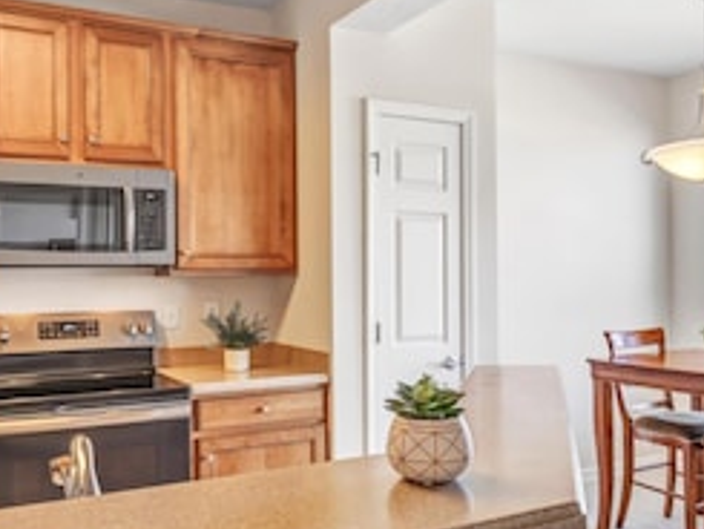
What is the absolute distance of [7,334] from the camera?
10.2 ft

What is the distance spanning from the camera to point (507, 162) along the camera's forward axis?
4.67m

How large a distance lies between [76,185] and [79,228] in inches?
6.7

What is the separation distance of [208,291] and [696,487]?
2458mm

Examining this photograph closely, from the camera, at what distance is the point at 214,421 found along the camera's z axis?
118 inches

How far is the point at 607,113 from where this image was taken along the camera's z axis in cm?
507

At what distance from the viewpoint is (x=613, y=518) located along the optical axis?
12.8 ft

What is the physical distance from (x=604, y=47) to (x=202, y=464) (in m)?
3.34

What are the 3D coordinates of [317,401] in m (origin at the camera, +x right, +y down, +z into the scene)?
(-0.15, 0.58, 3.21)

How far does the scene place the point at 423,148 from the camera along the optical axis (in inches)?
136

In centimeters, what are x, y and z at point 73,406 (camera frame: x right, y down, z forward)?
(-101, 52, 274)

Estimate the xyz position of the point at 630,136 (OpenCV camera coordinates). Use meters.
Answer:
(1.84, -0.84, 5.16)

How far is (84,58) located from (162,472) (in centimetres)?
166

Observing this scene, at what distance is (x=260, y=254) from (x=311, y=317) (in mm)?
373

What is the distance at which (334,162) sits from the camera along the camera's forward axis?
10.6 feet

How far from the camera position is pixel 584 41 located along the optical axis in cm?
449

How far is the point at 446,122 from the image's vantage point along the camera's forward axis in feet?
11.5

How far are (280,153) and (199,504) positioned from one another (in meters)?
2.64
